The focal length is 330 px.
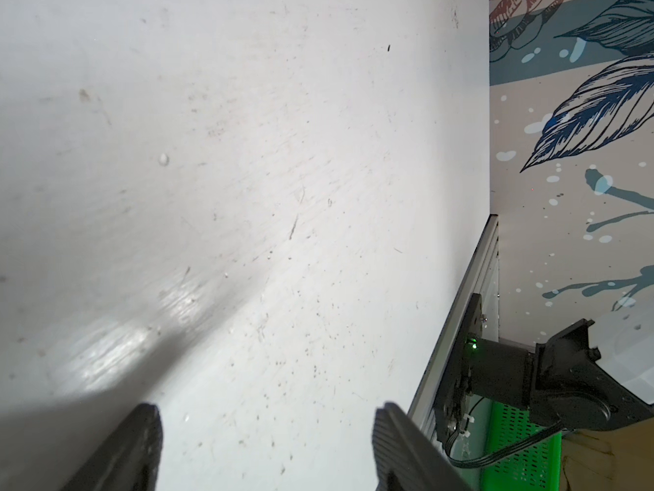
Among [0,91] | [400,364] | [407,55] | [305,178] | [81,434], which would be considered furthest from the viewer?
[400,364]

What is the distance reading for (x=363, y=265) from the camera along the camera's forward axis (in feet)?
0.672

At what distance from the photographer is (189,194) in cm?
9.5

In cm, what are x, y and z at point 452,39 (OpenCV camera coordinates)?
(11.8, -18.7, 33.7)

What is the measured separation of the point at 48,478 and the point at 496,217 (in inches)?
28.22

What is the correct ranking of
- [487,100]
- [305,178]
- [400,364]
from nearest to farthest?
1. [305,178]
2. [400,364]
3. [487,100]

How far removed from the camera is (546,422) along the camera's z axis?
381 millimetres

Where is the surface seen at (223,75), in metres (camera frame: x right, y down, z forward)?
(-0.034, -0.052, 0.102)

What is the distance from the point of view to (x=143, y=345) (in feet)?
0.284

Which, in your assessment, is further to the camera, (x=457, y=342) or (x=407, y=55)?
(x=457, y=342)

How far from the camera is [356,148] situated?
0.612ft

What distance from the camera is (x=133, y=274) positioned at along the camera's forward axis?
0.082 metres

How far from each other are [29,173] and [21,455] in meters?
0.058

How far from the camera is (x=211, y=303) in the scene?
106 millimetres

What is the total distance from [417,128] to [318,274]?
0.538 ft

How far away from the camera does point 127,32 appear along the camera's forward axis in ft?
0.243

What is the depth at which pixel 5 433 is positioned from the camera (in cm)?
6.1

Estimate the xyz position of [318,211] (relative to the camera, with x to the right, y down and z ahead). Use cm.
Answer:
(-0.5, -1.5, 15.8)

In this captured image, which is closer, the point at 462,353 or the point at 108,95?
the point at 108,95

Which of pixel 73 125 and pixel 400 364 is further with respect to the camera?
pixel 400 364

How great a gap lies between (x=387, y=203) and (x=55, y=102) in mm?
196

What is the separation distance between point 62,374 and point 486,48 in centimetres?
56.4

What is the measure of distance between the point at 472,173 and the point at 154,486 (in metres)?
0.462
